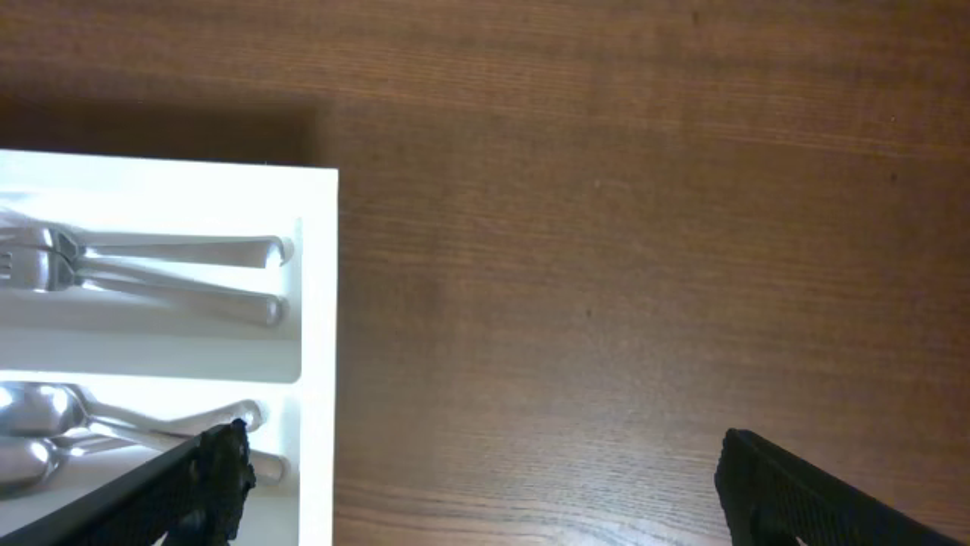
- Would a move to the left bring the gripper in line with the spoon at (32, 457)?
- yes
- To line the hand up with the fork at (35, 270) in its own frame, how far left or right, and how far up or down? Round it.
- left 27 cm, down 5 cm
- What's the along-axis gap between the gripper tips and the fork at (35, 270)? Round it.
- 20 cm
